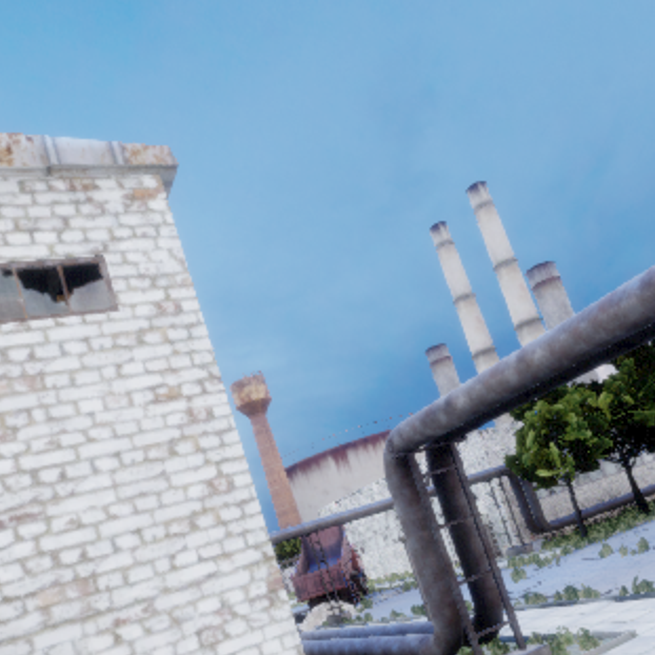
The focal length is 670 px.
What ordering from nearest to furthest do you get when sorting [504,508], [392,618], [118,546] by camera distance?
[118,546] < [392,618] < [504,508]

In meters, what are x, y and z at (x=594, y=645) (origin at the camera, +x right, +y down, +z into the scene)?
(5.22, 6.20, 12.11)

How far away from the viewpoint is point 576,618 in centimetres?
1596

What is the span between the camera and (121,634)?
947cm

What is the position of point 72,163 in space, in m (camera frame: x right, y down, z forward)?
(-4.33, -2.65, 12.29)

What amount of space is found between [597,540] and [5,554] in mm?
29637

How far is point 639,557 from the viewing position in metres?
22.8

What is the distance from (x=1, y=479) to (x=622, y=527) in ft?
103

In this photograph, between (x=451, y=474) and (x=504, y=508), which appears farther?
(x=504, y=508)

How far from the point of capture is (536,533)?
39139 millimetres

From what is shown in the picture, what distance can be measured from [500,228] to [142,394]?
59.9 m

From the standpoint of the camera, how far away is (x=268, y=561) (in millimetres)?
10820

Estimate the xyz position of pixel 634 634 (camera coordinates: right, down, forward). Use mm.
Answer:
(6148, 6148, 12438)

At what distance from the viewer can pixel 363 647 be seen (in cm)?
1469

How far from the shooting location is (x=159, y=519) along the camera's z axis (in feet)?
34.3

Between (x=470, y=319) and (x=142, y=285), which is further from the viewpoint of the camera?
(x=470, y=319)

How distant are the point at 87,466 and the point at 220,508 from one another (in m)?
2.19

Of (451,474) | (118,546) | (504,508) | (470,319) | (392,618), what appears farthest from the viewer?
(470,319)

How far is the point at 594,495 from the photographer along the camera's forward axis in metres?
43.3

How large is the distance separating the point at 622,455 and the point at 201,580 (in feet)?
109

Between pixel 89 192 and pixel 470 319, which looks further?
pixel 470 319

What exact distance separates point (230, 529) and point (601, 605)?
1103 centimetres

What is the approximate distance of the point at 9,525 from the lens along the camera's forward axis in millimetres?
9594
